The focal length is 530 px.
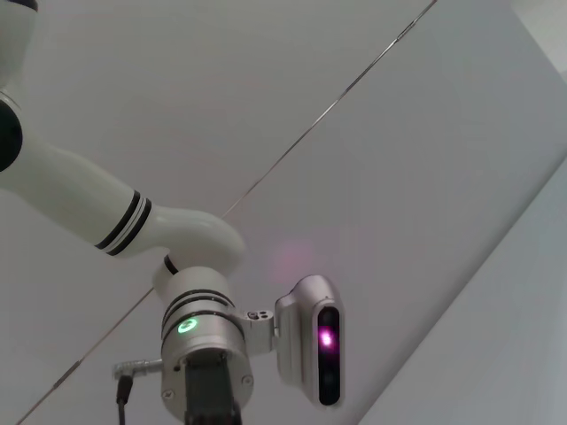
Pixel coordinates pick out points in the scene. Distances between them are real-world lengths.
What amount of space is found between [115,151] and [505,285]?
553mm

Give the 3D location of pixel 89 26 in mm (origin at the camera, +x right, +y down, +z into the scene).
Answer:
(-247, -232, 667)

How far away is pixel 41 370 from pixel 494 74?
772mm

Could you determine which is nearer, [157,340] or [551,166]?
[157,340]

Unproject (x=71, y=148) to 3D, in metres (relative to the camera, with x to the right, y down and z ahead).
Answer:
(-0.266, -0.081, 0.660)

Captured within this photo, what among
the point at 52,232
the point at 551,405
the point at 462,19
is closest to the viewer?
the point at 551,405

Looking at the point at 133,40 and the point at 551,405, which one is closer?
the point at 551,405

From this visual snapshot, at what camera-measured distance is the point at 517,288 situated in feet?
2.392

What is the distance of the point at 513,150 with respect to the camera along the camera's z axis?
86.8cm

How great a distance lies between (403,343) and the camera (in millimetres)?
805

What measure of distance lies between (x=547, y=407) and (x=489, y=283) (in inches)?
9.87

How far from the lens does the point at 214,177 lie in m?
0.715

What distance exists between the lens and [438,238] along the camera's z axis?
32.47 inches

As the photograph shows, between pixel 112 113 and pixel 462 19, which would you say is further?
pixel 462 19

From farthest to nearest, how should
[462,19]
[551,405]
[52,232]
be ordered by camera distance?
[462,19], [52,232], [551,405]

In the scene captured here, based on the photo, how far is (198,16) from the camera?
27.95 inches

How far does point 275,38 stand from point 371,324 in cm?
43.1

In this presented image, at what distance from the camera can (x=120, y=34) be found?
67.9cm

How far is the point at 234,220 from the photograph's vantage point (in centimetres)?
72.3

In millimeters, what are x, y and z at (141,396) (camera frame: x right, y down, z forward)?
(-188, 231, 687)

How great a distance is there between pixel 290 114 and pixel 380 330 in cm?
34.1

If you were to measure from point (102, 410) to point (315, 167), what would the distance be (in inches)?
16.54

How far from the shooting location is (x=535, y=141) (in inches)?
34.74
